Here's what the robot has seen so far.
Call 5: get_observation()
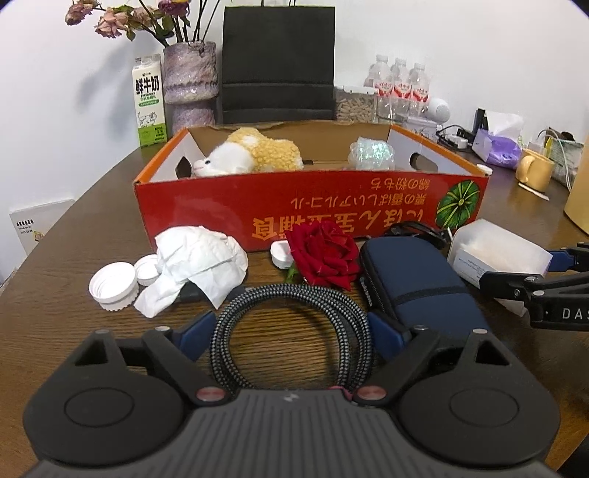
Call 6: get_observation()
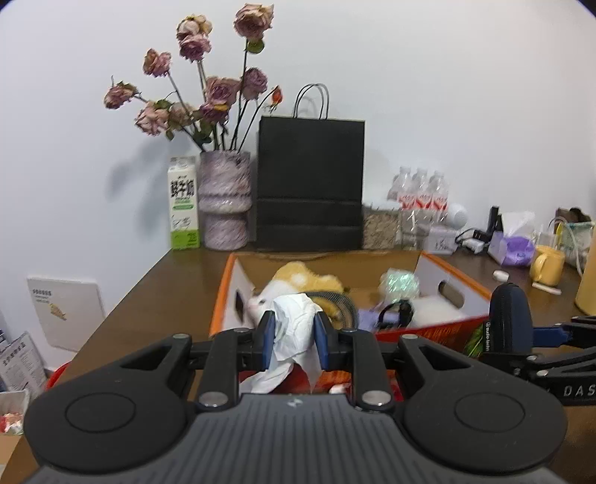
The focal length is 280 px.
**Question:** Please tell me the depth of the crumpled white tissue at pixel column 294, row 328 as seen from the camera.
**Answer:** about 0.141 meters

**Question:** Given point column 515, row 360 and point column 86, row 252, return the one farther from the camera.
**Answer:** point column 86, row 252

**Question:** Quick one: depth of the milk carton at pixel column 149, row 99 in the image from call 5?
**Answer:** about 0.521 meters

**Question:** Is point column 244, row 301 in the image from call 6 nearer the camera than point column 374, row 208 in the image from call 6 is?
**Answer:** yes

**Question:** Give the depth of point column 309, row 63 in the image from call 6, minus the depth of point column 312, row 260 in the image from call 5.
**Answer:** 0.466 meters

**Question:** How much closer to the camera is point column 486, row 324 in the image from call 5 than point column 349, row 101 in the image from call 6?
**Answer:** 0.554 meters

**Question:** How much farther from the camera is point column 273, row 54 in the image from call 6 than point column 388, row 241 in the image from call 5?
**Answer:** 0.435 meters

